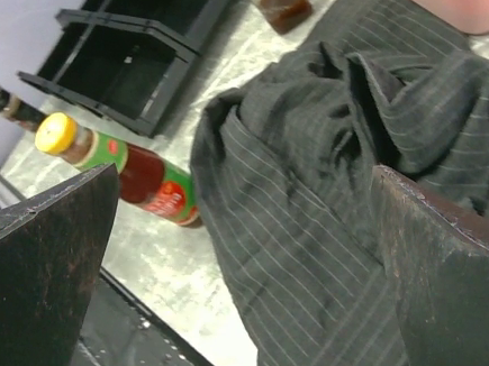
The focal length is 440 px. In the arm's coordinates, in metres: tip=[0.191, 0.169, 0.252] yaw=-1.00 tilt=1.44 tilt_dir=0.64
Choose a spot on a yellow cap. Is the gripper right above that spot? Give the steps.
Yellow cap: at (57, 130)
Going straight down, the gripper lands at: (424, 293)
Offset right in the picture ≈ -0.210 m
Offset up in the picture ≈ 0.109 m
Picture right, in the arm's axes = (cos(yaw), sin(yaw)) = (cos(-1.00), sin(-1.00)) = (0.540, -0.841)
Picture up, in the arm's axes = (-sin(yaw), cos(yaw)) = (0.841, 0.540)
Move = offset right × picture right + offset up × picture up = -0.210 × (0.540, -0.841) + 0.109 × (0.841, 0.540) = (-0.022, 0.235) m
Target = tip + move = (0.191, 0.169) + (-0.022, 0.235) = (0.169, 0.404) m
Distance to move = √((-0.022)² + 0.235²) = 0.236 m
Lined up (within 0.02 m)? 0.236 ≥ 0.02, so no
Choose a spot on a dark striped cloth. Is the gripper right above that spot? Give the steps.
Dark striped cloth: at (387, 85)
Going straight down, the gripper lands at: (424, 293)
Offset right in the picture ≈ 0.026 m (measured in the arm's xy plane; from this camera angle, the point appears left of the landing spot)
Offset up in the picture ≈ 0.108 m
Picture right, in the arm's axes = (cos(yaw), sin(yaw)) = (cos(-1.00), sin(-1.00)) = (0.540, -0.841)
Picture up, in the arm's axes = (-sin(yaw), cos(yaw)) = (0.841, 0.540)
Move = offset right × picture right + offset up × picture up = 0.026 × (0.540, -0.841) + 0.108 × (0.841, 0.540) = (0.105, 0.036) m
Target = tip + move = (0.191, 0.169) + (0.105, 0.036) = (0.296, 0.205) m
Distance to move = √(0.105² + 0.036²) = 0.111 m
Lined up (within 0.02 m)? 0.111 ≥ 0.02, so no
